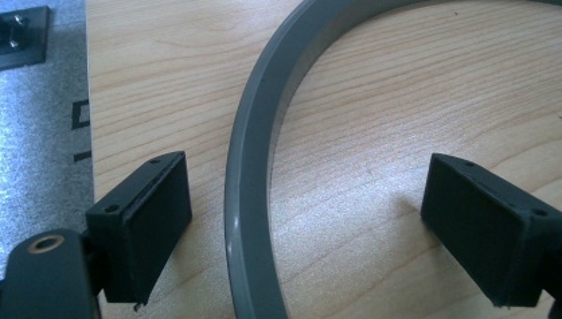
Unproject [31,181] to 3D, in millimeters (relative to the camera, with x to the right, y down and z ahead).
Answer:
(-677, 59, 786)

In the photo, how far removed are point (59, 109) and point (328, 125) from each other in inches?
41.55

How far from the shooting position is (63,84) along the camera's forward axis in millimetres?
941

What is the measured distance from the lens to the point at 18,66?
97.4 centimetres

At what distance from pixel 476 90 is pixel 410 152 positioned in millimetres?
48

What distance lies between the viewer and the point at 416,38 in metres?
0.144

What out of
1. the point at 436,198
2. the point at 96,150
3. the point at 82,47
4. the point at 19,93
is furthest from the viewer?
the point at 82,47

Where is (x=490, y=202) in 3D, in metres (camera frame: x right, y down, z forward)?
(0.048, 0.010, 0.067)

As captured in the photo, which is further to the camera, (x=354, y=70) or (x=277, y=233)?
(x=354, y=70)

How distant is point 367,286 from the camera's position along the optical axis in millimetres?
93

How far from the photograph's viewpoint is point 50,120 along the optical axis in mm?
875

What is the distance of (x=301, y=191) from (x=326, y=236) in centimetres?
1.8

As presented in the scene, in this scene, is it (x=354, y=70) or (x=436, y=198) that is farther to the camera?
(x=354, y=70)

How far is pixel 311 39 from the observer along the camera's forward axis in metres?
0.118

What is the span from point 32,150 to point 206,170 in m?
0.991

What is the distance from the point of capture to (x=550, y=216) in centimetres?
5.9

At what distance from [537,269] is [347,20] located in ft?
0.396

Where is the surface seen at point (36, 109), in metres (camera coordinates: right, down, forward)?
(-0.755, -0.154, 0.894)

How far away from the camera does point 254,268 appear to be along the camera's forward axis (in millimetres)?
70

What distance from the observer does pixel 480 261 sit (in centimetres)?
7.0

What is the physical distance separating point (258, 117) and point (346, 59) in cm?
7.2

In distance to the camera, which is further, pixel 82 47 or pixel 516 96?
pixel 82 47

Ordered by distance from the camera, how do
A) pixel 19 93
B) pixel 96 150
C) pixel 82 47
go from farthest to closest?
1. pixel 82 47
2. pixel 19 93
3. pixel 96 150
